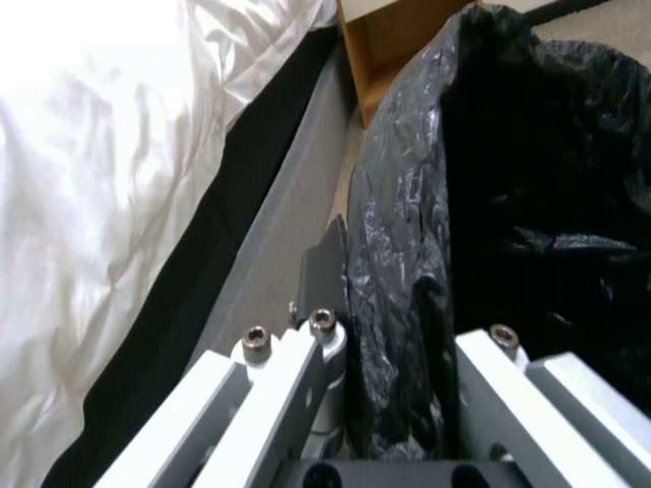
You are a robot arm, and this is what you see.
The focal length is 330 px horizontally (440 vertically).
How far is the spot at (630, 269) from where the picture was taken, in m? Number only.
0.164
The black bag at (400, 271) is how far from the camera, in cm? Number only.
9.3
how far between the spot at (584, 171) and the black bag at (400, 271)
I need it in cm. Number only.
12.7
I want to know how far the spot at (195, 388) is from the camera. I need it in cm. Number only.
7.6
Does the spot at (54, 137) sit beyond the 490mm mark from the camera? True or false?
False
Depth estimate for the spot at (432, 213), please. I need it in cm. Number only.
9.5
